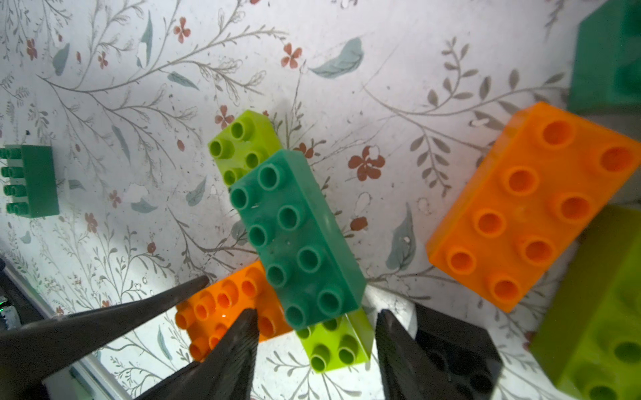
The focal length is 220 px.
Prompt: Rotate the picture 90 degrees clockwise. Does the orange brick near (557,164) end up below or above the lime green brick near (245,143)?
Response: Below.

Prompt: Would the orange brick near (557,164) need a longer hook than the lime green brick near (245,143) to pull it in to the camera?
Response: No.

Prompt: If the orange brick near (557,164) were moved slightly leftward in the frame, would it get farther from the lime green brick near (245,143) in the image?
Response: No.

